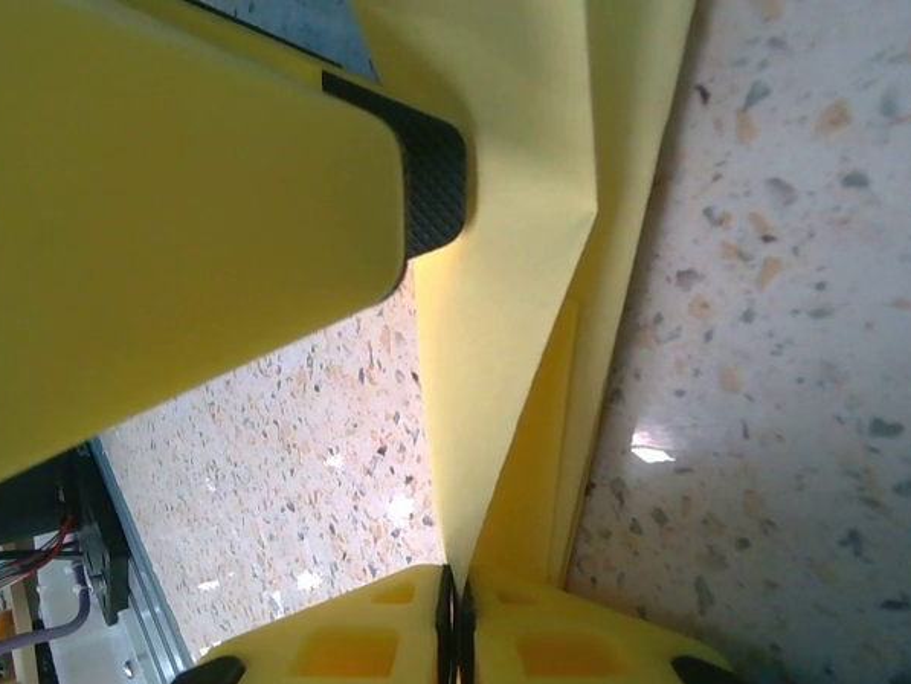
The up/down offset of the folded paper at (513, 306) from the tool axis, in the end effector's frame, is 45 millimetres up.
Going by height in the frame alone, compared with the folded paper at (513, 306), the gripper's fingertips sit lower.
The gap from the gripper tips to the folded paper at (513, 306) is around 46 millimetres.
